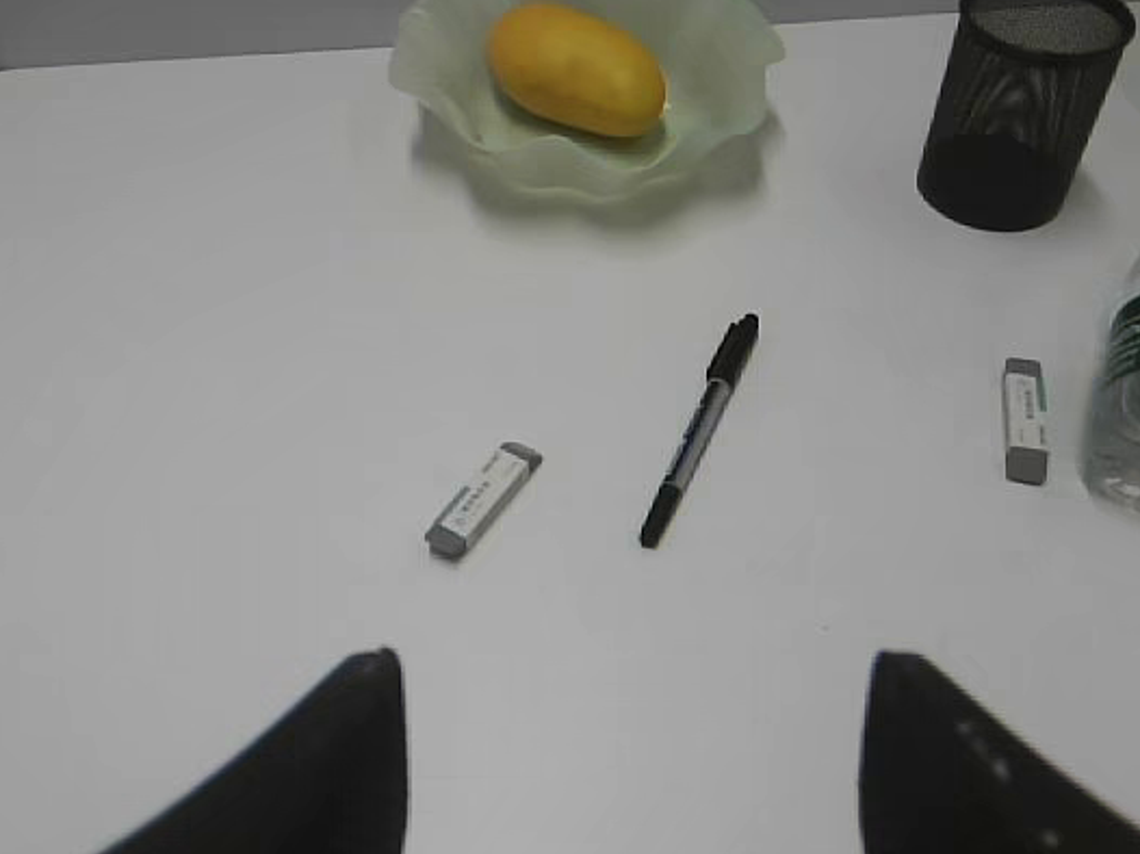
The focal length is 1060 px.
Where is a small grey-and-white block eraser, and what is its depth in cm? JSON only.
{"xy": [1024, 382], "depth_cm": 47.0}
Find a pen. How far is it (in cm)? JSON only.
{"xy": [733, 350], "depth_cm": 48.4}
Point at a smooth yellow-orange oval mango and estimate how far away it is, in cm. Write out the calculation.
Location: (571, 68)
Edges: (491, 41), (664, 98)
Apparent size = √((664 − 491)² + (98 − 41)²) = 182 px
True size ≈ 10.3 cm
Depth = focal length × true size / apparent size = 1060 × 10.3 / 182 = 60.0 cm
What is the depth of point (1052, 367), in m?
0.49
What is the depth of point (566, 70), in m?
0.57
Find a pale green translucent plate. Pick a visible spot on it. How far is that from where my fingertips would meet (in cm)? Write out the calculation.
Where the fingertips would meet: at (627, 722), depth ≈ 12.0 cm
Pale green translucent plate: at (716, 46), depth ≈ 61.6 cm
Ahead = object depth − fingertip depth = 61.6 − 12.0 = 49.6 cm
Right of the fingertips ≈ 6.0 cm
Down from the fingertips ≈ -25.9 cm
Total distance = √(ahead² + right² + down²) = √(49.6² + 6.0² + (-25.9)²) = 56.3 cm
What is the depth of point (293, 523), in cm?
42.9
